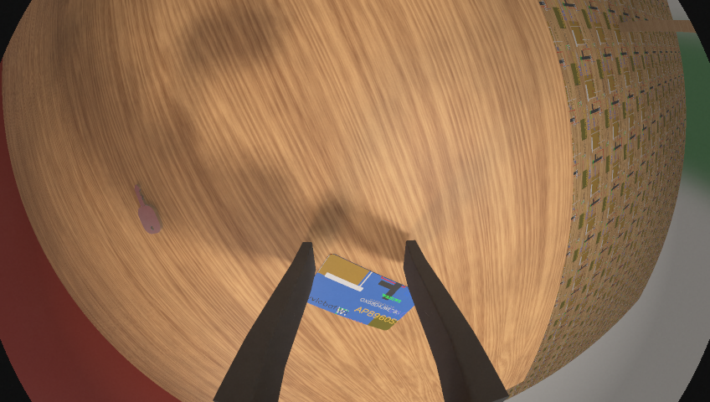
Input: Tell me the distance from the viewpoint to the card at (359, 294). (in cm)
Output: 17.2
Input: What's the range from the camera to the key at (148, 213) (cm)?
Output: 13.9
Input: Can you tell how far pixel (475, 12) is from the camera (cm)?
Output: 9.9
